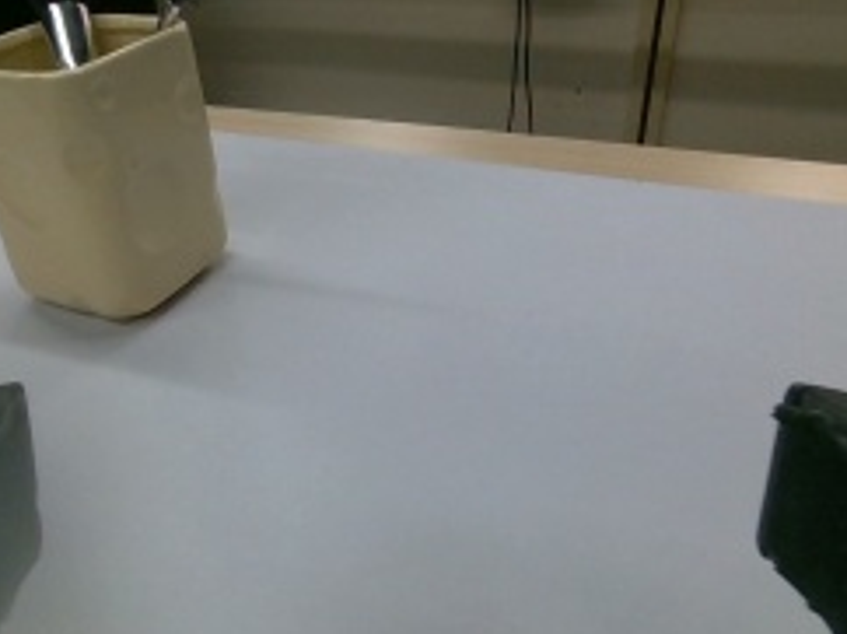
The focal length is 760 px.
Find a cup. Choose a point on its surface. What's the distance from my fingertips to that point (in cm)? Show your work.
Where the fingertips would meet: at (388, 404), depth ≈ 11.2 cm
Cup: at (92, 159), depth ≈ 28.3 cm
Forward = object depth - fingertip depth = 28.3 - 11.2 = 17.1 cm
Right of the fingertips ≈ -9.6 cm
Down from the fingertips ≈ -8.1 cm
Total distance = √(forward² + right² + down²) = √(17.1² + (-9.6)² + (-8.1)²) = 21.2 cm
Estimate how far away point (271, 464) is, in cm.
25.3
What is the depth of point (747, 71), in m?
1.313
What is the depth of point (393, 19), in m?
1.509
